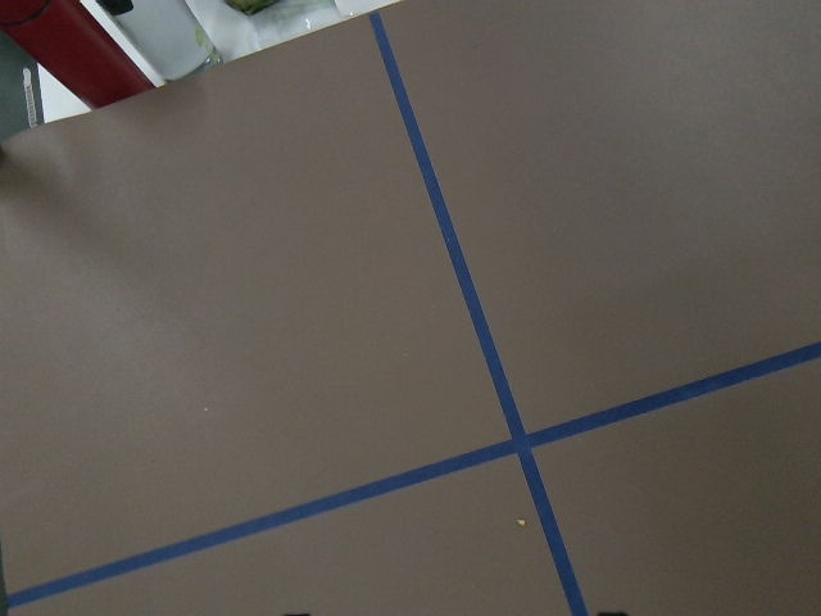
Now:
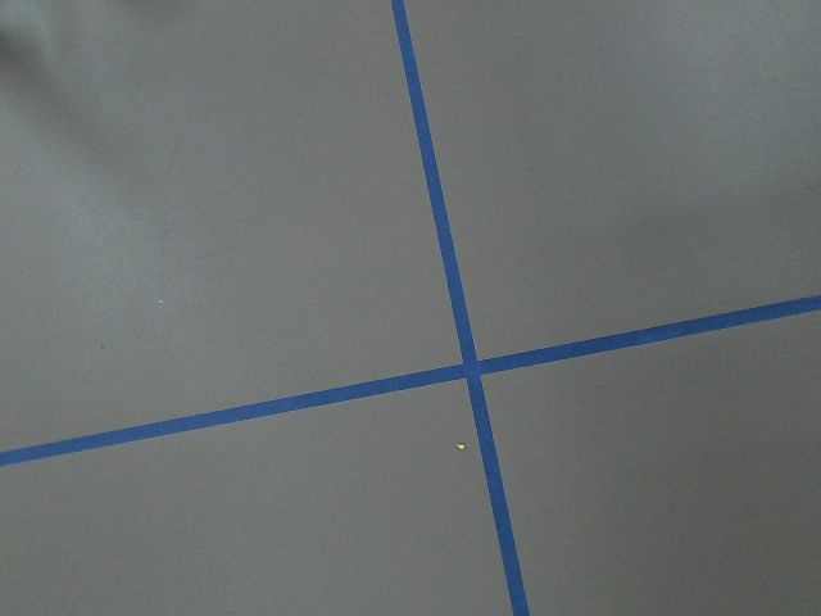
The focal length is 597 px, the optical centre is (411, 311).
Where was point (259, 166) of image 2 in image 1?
[287, 264]
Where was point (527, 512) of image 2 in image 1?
[597, 583]
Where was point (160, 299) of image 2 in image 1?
[206, 407]
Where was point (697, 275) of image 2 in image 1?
[727, 325]
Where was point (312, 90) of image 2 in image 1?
[329, 186]
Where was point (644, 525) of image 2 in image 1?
[714, 582]
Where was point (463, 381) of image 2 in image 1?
[515, 457]
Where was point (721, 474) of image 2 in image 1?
[782, 521]
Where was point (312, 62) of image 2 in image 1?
[325, 158]
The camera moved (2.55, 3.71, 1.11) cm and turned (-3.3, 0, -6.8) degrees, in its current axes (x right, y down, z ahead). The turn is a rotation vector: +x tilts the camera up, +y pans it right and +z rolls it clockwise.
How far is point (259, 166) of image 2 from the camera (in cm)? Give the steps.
In image 1: (287, 264)
Lens distortion: small
Corrected for the turn = (287, 264) rotated by (3.3, 0, 6.8) degrees = (295, 215)
Disparity in y = 215 - 166 = 49 px
Pixels from centre = 215 - 311 = -96 px
Depth = (focal length · move down - pixels from centre · move ahead) / disparity = (597 · 3.71 - (-96) · 1.11) / 49 = (2214.87 - (-106.56)) / 49 = 2321.43 / 49 = 47.4 cm
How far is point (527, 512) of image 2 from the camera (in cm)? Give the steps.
In image 1: (597, 583)
Lens distortion: small
Corrected for the turn = (597, 583) rotated by (3.3, 0, 6.8) degrees = (562, 562)
Disparity in y = 562 - 512 = 50 px
Pixels from centre = 562 - 311 = 251 px
Depth = (focal length · move down - pixels from centre · move ahead) / disparity = (597 · 3.71 - 251 · 1.11) / 50 = (2214.87 - 278.61) / 50 = 1936.26 / 50 = 38.7 cm
